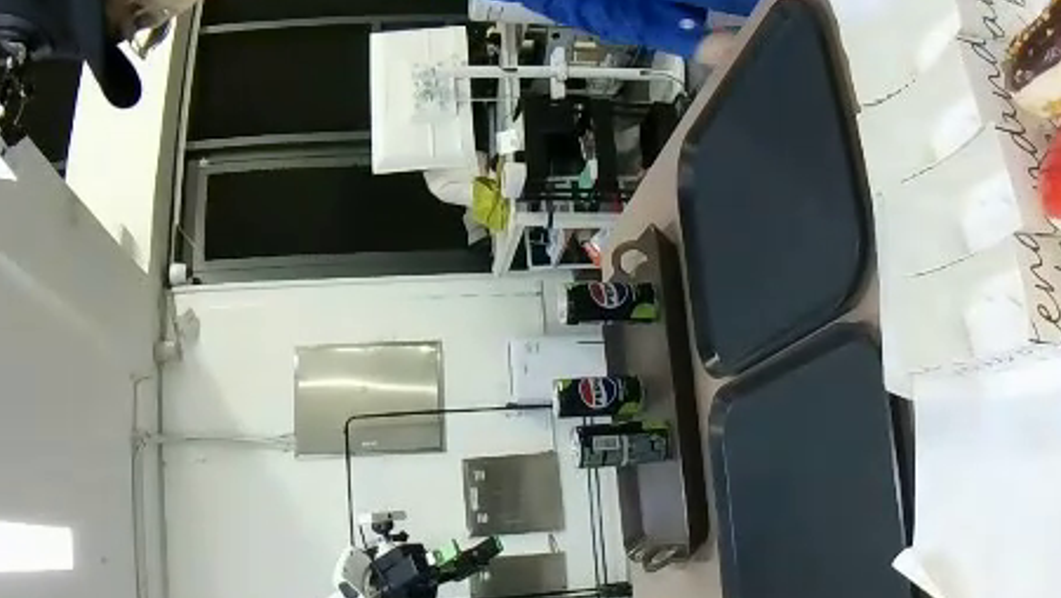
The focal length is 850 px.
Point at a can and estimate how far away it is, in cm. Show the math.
Location: (605, 396)
Edge pixels: (554, 397), (643, 397)
Apparent span = 643 - 554 = 89 px
Physical span ≈ 11.6 cm
Depth = focal length · physical span / apparent span = 850 · 11.6 / 89 = 110.8 cm
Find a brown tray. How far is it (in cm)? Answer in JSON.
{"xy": [652, 349], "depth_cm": 105.6}
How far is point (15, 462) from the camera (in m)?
2.434
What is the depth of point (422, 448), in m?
3.797
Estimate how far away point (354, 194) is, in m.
3.846
